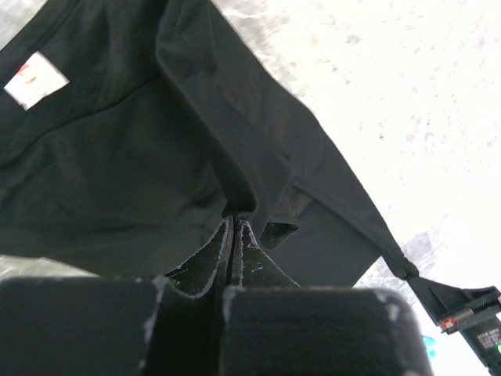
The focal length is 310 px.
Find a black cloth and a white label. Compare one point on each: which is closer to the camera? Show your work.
Black cloth: pixel (169, 135), depth ≈ 26.2 cm
White label: pixel (39, 78), depth ≈ 20.2 cm
Compare the depths: 20.2 < 26.2
Closer: white label
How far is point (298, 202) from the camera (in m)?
0.383
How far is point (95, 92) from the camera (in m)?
0.221
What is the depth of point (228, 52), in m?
0.260
